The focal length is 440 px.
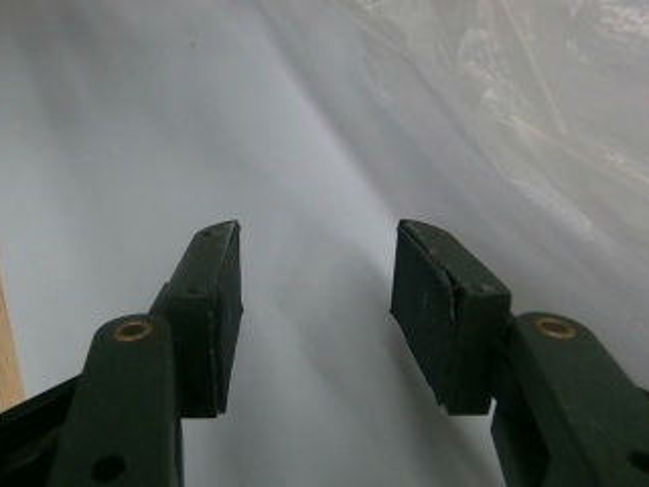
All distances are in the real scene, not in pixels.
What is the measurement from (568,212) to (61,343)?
0.155m

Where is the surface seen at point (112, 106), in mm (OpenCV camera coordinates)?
(-88, -57, 177)

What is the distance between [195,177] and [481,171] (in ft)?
0.309

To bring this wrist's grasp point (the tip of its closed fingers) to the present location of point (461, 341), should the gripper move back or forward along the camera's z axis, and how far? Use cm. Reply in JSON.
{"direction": "back", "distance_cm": 4.0}

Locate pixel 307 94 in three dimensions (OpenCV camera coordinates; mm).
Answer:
(-7, -55, 161)

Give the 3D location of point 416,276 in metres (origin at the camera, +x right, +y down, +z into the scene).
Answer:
(0.018, 0.006, 0.087)

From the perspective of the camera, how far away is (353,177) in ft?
0.467

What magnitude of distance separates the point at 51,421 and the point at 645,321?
12.7cm

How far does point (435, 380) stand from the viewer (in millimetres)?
80

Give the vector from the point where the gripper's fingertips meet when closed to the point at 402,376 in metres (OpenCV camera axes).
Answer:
(0.019, 0.027, 0.001)

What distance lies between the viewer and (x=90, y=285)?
0.460ft

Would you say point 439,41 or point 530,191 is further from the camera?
point 439,41

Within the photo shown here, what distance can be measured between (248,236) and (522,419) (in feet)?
0.311

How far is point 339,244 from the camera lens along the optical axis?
133 millimetres

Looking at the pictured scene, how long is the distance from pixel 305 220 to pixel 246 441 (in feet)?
0.214

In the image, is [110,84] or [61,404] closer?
[61,404]

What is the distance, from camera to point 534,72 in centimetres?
15.4

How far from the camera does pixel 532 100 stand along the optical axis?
14.8cm

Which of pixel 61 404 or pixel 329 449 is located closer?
pixel 61 404

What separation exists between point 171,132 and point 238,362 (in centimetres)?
9.4

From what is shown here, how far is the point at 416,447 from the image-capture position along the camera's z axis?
106mm

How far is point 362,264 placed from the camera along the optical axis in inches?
5.06

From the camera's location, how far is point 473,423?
106mm

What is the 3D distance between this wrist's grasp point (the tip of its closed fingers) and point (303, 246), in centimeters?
2.3

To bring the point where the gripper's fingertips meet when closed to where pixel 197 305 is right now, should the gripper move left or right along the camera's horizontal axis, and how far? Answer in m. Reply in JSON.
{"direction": "left", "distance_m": 0.021}

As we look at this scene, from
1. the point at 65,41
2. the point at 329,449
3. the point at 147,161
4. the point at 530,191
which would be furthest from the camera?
the point at 65,41

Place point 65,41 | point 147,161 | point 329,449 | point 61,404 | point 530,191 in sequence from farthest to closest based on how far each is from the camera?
point 65,41 > point 147,161 > point 530,191 > point 329,449 > point 61,404
